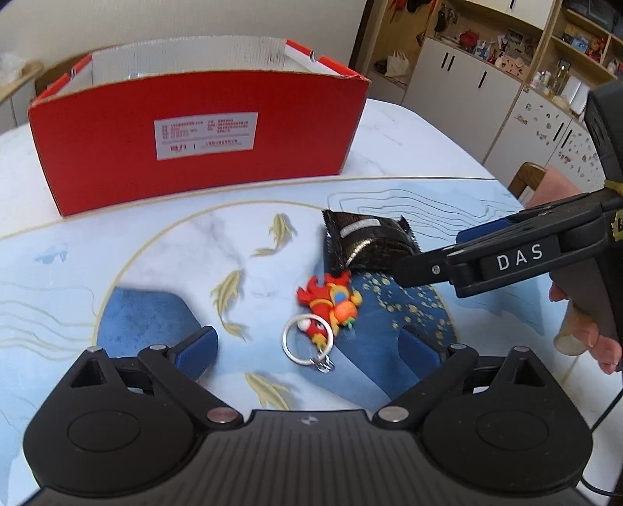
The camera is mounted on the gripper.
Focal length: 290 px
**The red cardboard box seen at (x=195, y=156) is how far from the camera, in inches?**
Looks like 8.3 in.

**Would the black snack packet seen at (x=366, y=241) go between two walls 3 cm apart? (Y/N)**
N

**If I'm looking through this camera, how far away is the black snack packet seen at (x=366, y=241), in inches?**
The depth is 7.7 in.

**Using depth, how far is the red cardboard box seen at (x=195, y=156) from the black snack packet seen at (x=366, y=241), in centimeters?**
Estimated: 14.8 cm.

